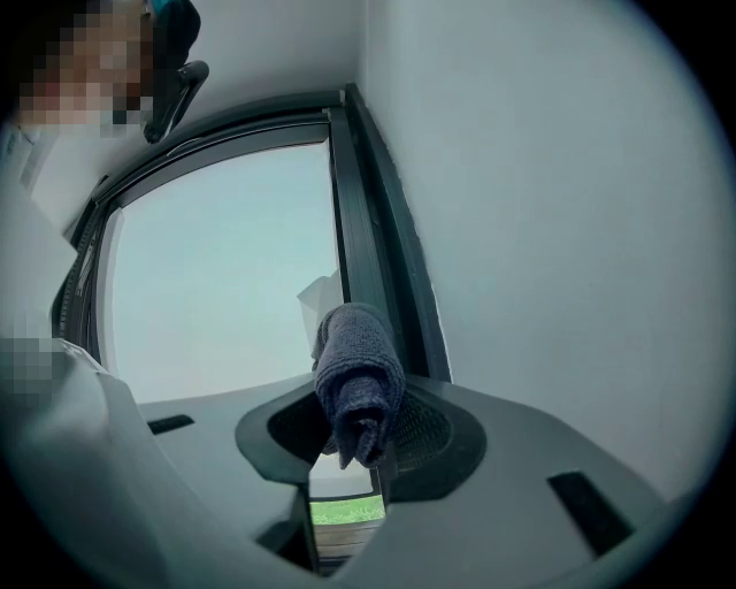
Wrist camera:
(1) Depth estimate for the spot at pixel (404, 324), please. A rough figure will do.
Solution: Approximately 0.14 m.
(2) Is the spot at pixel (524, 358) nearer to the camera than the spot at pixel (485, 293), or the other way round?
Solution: The spot at pixel (524, 358).
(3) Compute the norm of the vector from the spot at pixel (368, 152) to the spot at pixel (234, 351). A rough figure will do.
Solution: Approximately 0.39 m.
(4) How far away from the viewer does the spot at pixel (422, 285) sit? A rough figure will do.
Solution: Approximately 0.13 m.
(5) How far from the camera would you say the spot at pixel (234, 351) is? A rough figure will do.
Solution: Approximately 0.27 m.
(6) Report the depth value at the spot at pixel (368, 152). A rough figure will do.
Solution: Approximately 0.19 m.
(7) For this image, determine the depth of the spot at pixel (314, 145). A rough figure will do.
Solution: Approximately 0.34 m.
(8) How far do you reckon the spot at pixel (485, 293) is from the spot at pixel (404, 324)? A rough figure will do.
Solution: Approximately 0.07 m.
